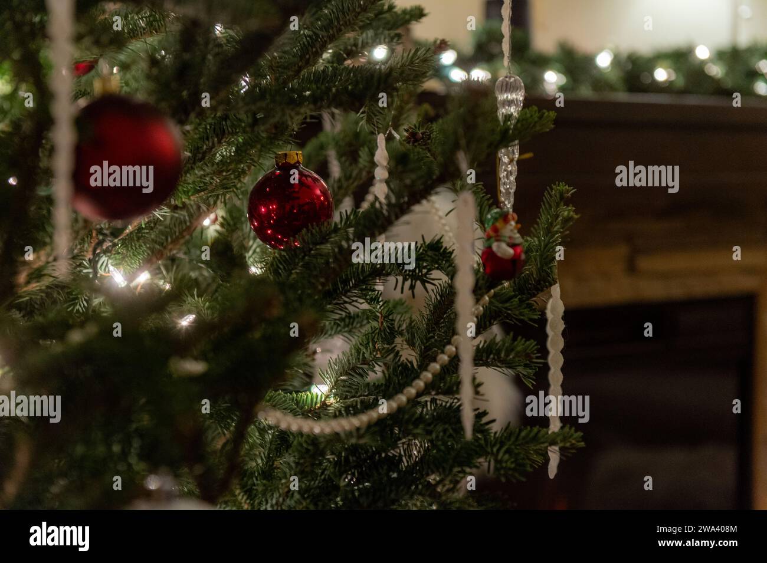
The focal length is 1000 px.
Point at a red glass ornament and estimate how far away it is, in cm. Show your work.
Pixel: (124, 151)
Edge pixels: (112, 218), (135, 100)
Span in pixels = √((135 − 112)² + (218 − 100)²) = 120 px
Physical span ≈ 6.7 cm
Depth = focal length × physical span ÷ span in pixels = 1000 × 6.7 ÷ 120 = 55.8 cm
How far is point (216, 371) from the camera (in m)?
0.490
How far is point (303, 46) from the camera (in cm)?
62.8
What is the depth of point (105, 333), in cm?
47.0
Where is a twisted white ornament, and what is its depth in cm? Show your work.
Pixel: (555, 366)
Edge pixels: (552, 478), (555, 283)
Span in pixels = √((555 − 552)² + (478 − 283)²) = 195 px
Physical span ≈ 13.5 cm
Depth = focal length × physical span ÷ span in pixels = 1000 × 13.5 ÷ 195 = 69.2 cm
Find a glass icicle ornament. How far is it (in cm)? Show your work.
Pixel: (508, 154)
Edge pixels: (508, 209), (509, 73)
Span in pixels = √((509 − 508)² + (209 − 73)²) = 136 px
Physical span ≈ 10.1 cm
Depth = focal length × physical span ÷ span in pixels = 1000 × 10.1 ÷ 136 = 74.3 cm
